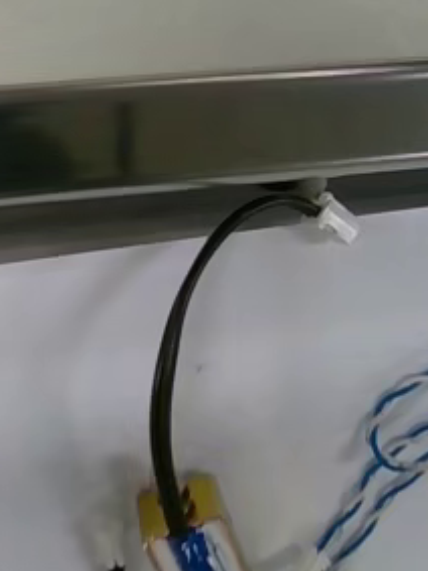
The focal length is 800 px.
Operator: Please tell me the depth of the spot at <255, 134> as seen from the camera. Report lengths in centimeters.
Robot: Its depth is about 10.2 centimeters.
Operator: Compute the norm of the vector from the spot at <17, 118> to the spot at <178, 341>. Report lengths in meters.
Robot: My estimate is 0.052 meters.
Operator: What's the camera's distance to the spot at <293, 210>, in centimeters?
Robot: Roughly 13.6 centimeters.
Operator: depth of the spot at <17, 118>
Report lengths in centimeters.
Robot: Roughly 9.3 centimeters from the viewpoint.
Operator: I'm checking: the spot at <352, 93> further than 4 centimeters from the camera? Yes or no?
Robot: yes
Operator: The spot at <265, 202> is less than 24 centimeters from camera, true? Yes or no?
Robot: yes
